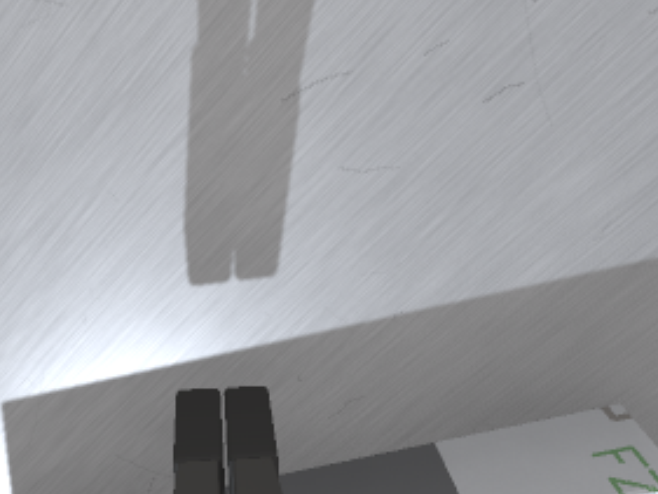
[request] Tell me the distance from the camera to the point at (366, 181).
[reply] 14.1 centimetres, roughly.
[request] Which one's nearer, the point at (225, 90) or the point at (436, 261)?
[reply] That would be the point at (225, 90).
[request] Could you figure out which of the point at (200, 15) and the point at (375, 256) is farther away?
[reply] The more distant is the point at (375, 256).
